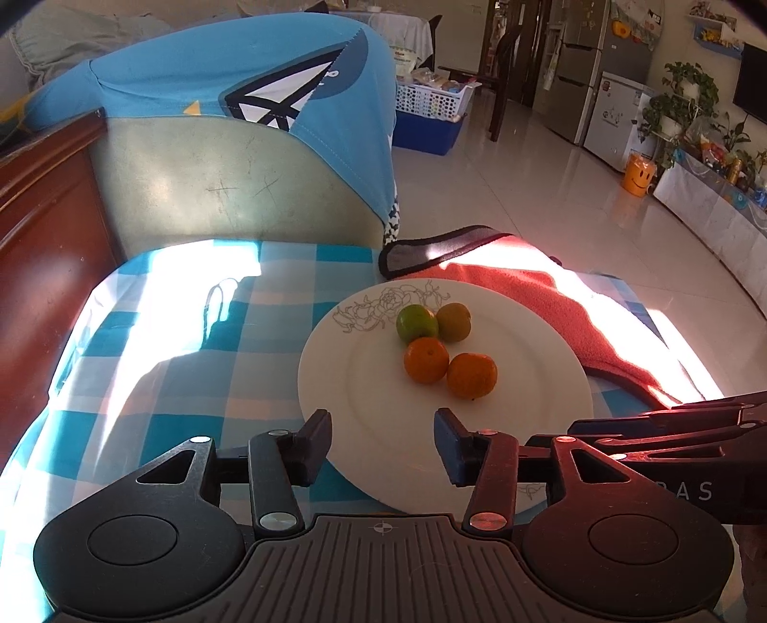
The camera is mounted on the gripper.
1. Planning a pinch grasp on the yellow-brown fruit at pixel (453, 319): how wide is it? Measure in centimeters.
Close to 2.5 cm.
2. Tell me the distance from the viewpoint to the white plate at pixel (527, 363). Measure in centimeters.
Its depth is about 25.6 cm.
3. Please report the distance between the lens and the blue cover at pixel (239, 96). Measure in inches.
Depth: 9.5 in.
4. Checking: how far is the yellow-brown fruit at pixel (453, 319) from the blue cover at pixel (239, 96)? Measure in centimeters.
Just about 26.3 cm.
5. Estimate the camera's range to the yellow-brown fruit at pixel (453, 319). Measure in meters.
The depth is 0.257 m.
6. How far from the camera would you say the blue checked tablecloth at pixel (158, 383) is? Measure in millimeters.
It's roughly 223 mm from the lens.
